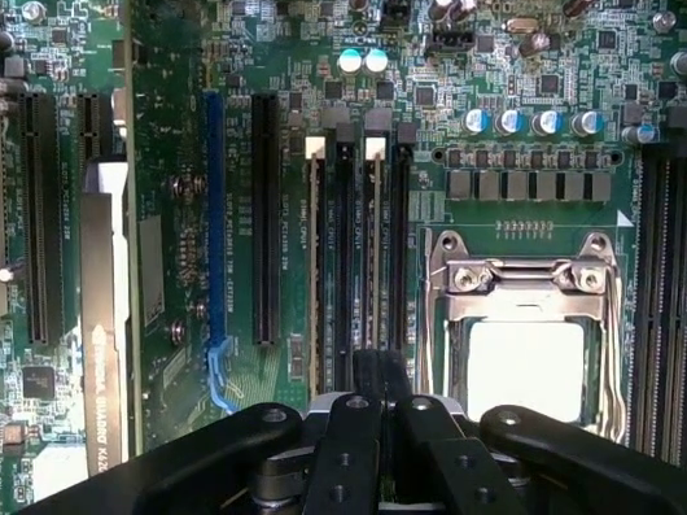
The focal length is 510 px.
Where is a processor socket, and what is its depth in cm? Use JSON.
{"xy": [524, 347], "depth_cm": 18.6}
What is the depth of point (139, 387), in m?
0.121
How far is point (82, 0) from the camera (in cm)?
18.2
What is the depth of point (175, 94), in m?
0.144
